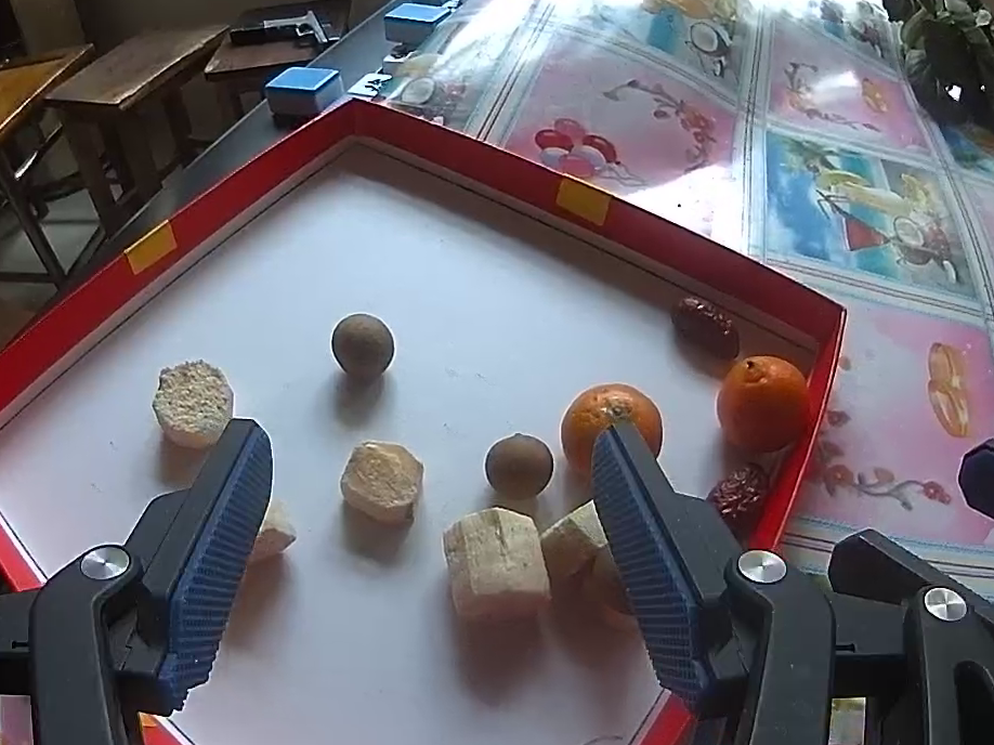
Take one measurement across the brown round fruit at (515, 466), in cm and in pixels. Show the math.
Physical span ≈ 2.2 cm
Opposite edges: (484, 466), (553, 466)
Apparent span = 553 - 484 = 69 px
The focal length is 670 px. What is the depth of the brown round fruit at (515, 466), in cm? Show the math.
Depth = focal length · physical span / apparent span = 670 · 2.2 / 69 = 21.4 cm
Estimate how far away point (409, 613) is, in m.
0.182
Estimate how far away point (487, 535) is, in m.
0.175
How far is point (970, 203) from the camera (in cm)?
31.9
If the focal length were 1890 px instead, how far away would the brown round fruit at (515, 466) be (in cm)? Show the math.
Depth = focal length · physical span / apparent span = 1890 · 2.2 / 69 = 60.3 cm
